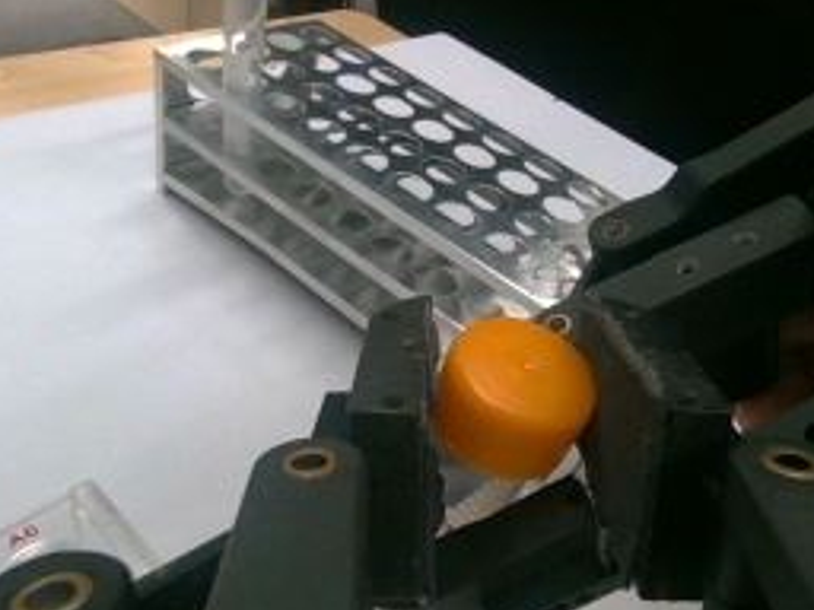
How wide do my fingers need to spread to hold the orange cap, in mm? A rough figure will do. Just the number.
22

